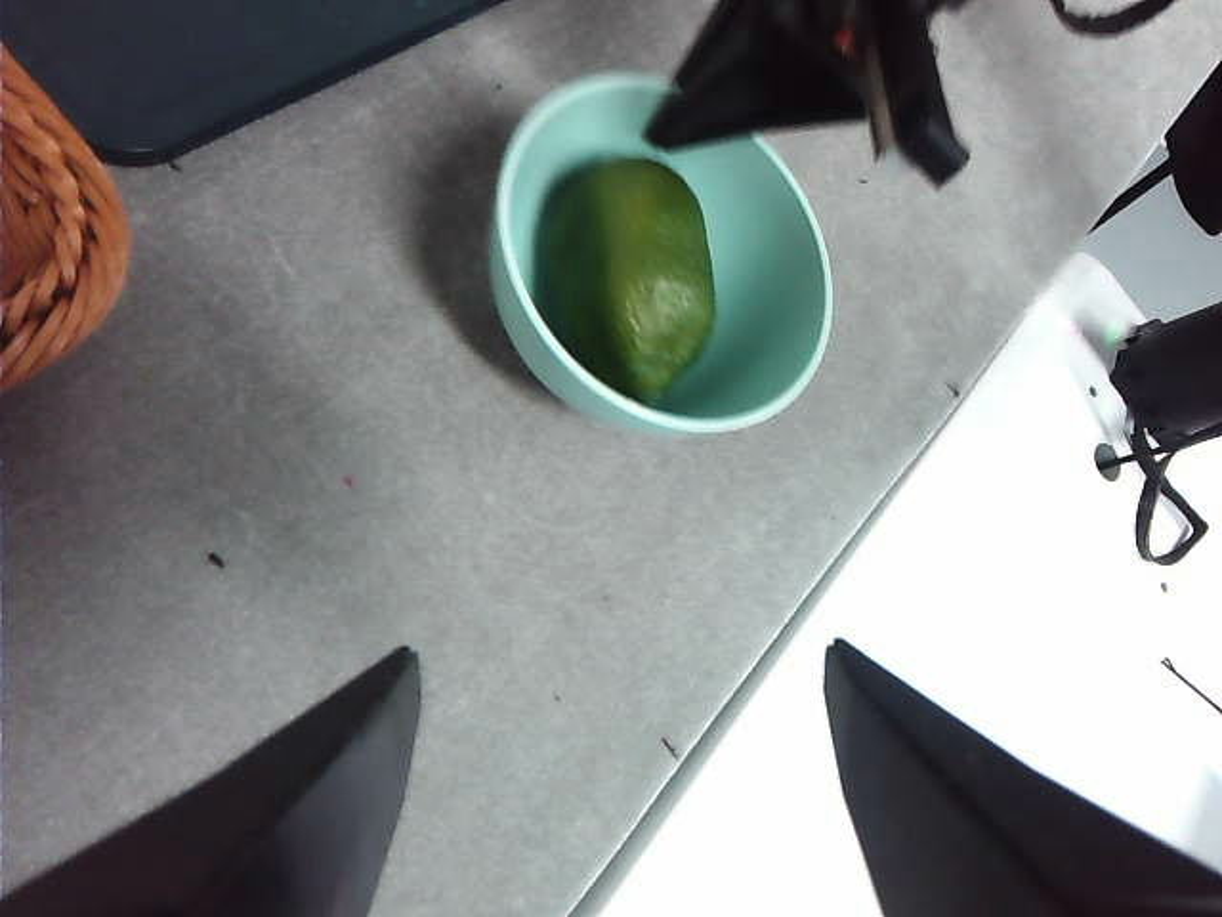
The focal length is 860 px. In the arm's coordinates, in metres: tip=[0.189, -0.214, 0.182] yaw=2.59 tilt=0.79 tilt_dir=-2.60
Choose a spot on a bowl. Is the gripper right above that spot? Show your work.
Bowl: pixel (764, 365)
Spot straight below the gripper: (406, 715)
Gap right in the image: about 0.112 m
Gap up in the image: about 0.121 m
Image right, in the arm's axes = (cos(yaw), sin(yaw)) = (cos(2.59), sin(2.59)) = (-0.852, 0.524)
Image up, in the arm's axes = (-sin(yaw), cos(yaw)) = (-0.524, -0.852)
Move = gap right * image right + gap up * image up = 0.112 * (-0.852, 0.524) + 0.121 * (-0.524, -0.852) = (-0.159, -0.044) m
New position = tip + move = (0.189, -0.214) + (-0.159, -0.044) = (0.030, -0.258) m
Distance to move = sqrt((-0.159)^2 + (-0.044)^2) = 0.165 m
Lined up (within 0.02 m)? 0.165 >= 0.02, so no
